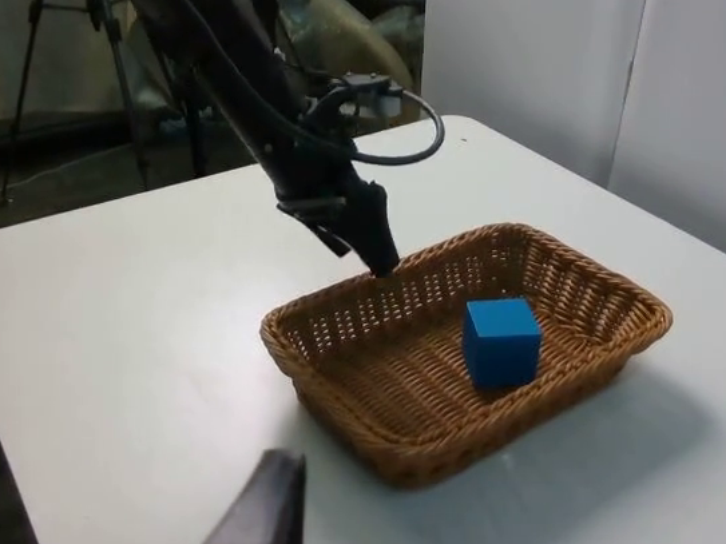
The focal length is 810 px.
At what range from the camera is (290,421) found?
0.639m

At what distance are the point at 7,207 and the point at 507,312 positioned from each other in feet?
7.152

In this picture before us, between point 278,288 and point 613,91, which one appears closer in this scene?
point 278,288

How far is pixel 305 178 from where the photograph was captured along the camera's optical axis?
57.2 cm

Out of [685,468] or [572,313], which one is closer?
[685,468]

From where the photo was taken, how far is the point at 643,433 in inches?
25.20

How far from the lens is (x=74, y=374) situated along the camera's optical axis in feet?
2.231

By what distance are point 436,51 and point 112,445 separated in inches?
33.59

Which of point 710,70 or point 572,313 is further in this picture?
point 710,70

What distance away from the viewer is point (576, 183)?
0.984m

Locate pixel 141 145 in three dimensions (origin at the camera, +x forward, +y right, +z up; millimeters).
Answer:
(2496, -681, 390)

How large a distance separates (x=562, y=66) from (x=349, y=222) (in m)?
0.563

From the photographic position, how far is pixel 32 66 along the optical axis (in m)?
2.556

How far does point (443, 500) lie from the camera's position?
1.897ft

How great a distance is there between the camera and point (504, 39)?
1116 millimetres

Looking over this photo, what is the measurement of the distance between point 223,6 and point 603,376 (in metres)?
0.395

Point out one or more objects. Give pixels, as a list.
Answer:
- basket [353,389]

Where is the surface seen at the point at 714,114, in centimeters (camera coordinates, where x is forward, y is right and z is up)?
(87.7, 36.7, 16.5)
